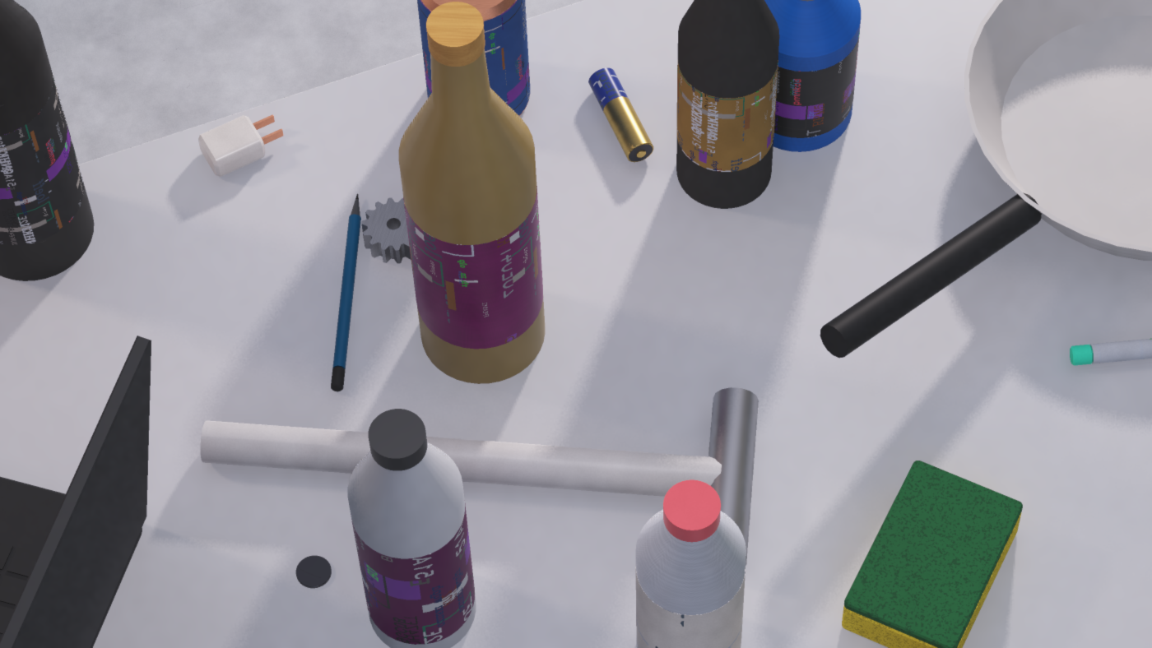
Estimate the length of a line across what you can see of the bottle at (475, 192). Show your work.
True size: about 7.4 cm
Opposite edges: (403, 197), (536, 188)
Size in the image = sqrt((536 - 403)^2 + (197 - 188)^2) = 133 px
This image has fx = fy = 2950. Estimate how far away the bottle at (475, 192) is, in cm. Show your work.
Depth = focal length * true size / size in the image = 2950 * 7.4 / 133 = 164.1 cm
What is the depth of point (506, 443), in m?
1.728
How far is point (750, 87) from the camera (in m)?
1.739
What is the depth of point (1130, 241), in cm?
181.6
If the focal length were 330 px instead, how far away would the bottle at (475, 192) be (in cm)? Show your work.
Depth = focal length * true size / size in the image = 330 * 7.4 / 133 = 18.4 cm
